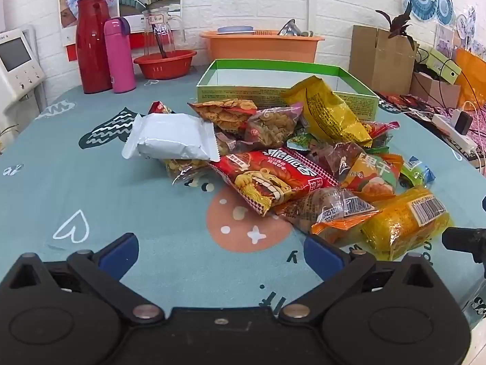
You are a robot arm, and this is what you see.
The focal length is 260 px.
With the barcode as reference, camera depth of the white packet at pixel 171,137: farther.
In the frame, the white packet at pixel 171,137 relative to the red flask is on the right.
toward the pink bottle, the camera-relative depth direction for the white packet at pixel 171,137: farther
